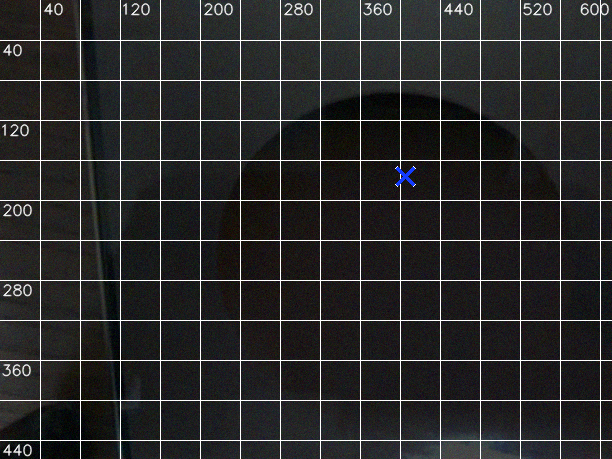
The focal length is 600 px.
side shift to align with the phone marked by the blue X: 0.5 centimeters to the right.
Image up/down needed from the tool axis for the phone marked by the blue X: Up.
